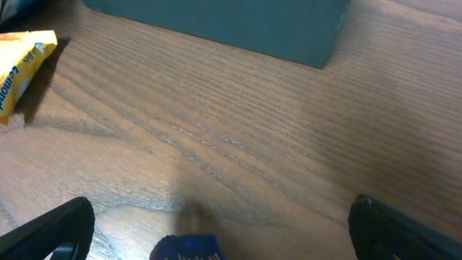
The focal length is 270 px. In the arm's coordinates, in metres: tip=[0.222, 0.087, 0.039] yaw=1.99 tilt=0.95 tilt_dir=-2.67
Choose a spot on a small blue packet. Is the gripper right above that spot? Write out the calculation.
Small blue packet: at (187, 250)
Spot straight below the gripper: (225, 233)
Error right in the picture ≈ -0.015 m
Error up in the picture ≈ -0.010 m
Picture right, in the arm's axes = (cos(yaw), sin(yaw)) = (cos(1.99), sin(1.99)) = (-0.407, 0.913)
Picture up, in the arm's axes = (-sin(yaw), cos(yaw)) = (-0.913, -0.407)
Move = error right × picture right + error up × picture up = -0.015 × (-0.407, 0.913) + (-0.010) × (-0.913, -0.407) = (0.015, -0.010) m
New position = tip + move = (0.222, 0.087) + (0.015, -0.010) = (0.237, 0.077) m
Length of the move = √(0.015² + (-0.010)²) = 0.018 m
Lined up (within 0.02 m)? 0.018 < 0.02, so yes
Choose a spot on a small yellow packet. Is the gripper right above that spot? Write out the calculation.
Small yellow packet: at (2, 58)
Spot straight below the gripper: (225, 233)
Error right in the picture ≈ -0.147 m
Error up in the picture ≈ 0.104 m
Picture right, in the arm's axes = (cos(yaw), sin(yaw)) = (cos(1.99), sin(1.99)) = (-0.407, 0.913)
Picture up, in the arm's axes = (-sin(yaw), cos(yaw)) = (-0.913, -0.407)
Move = error right × picture right + error up × picture up = -0.147 × (-0.407, 0.913) + 0.104 × (-0.913, -0.407) = (-0.035, -0.177) m
New position = tip + move = (0.222, 0.087) + (-0.035, -0.177) = (0.187, -0.090) m
Length of the move = √((-0.035)² + (-0.177)²) = 0.180 m
Lined up (within 0.02 m)? 0.180 ≥ 0.02, so no
